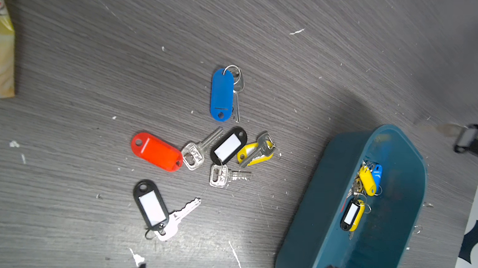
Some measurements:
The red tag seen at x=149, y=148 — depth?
19.2cm from the camera.
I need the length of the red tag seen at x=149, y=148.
Estimated 5.0cm.
